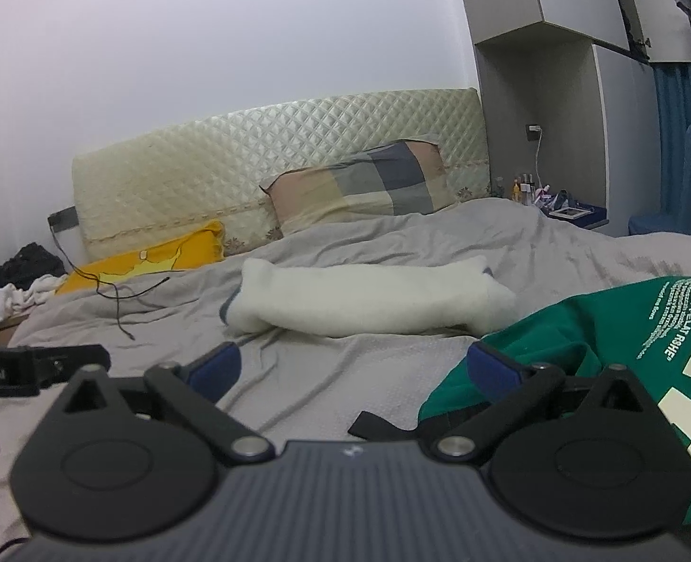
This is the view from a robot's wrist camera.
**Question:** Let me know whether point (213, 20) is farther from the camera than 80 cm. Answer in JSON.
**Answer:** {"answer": true}

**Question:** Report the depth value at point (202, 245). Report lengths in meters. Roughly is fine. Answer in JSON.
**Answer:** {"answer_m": 1.07}

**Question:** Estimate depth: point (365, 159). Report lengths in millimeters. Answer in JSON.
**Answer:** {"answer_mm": 1242}

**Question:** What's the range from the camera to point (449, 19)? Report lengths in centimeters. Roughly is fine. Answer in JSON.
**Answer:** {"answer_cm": 132}

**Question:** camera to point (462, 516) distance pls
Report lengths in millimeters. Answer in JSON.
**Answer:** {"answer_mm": 41}

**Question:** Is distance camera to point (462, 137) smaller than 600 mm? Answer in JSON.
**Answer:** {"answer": false}

